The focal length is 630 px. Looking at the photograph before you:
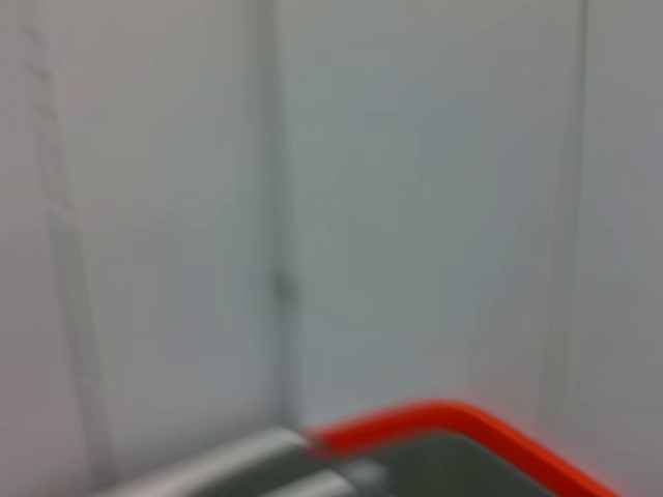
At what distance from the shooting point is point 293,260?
0.77 metres

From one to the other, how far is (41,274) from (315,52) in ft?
1.25

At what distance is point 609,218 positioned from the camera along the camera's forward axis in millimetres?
387

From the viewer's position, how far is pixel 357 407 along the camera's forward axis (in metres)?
0.70

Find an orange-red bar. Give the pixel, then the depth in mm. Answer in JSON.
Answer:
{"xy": [456, 419], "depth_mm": 503}

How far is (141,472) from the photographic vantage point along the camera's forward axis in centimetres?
81.2

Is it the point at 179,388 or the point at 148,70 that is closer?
the point at 148,70

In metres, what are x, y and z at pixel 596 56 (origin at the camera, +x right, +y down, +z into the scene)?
(0.153, -0.115, 0.376)

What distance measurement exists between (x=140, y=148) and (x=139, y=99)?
0.170 ft

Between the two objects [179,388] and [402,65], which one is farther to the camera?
[179,388]

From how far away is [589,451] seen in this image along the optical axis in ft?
1.37

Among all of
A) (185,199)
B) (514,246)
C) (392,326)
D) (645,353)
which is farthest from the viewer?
(185,199)

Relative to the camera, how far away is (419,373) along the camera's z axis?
0.58 meters

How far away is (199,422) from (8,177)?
0.38 metres

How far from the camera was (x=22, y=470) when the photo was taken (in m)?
0.74

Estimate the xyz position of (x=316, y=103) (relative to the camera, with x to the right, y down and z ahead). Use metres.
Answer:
(-0.023, -0.152, 0.649)

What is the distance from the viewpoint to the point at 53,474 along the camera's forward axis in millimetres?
760

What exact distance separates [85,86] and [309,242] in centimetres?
28.8
